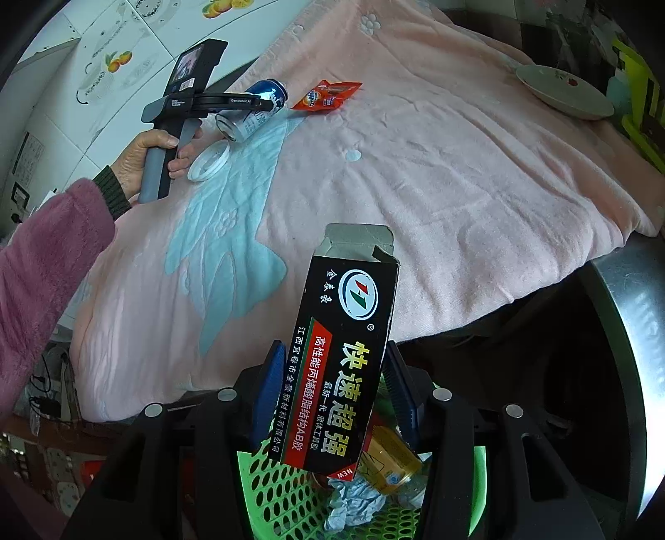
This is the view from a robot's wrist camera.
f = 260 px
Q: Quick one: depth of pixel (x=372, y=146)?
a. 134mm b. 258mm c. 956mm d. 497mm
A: b. 258mm
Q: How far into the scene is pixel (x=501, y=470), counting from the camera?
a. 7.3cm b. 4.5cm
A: b. 4.5cm
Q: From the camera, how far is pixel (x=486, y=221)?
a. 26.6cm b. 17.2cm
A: b. 17.2cm
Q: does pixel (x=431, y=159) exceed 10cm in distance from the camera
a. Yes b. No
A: a. Yes
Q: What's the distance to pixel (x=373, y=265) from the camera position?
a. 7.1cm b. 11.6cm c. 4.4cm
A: b. 11.6cm
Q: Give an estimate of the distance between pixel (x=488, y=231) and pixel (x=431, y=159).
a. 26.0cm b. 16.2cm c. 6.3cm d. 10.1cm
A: d. 10.1cm
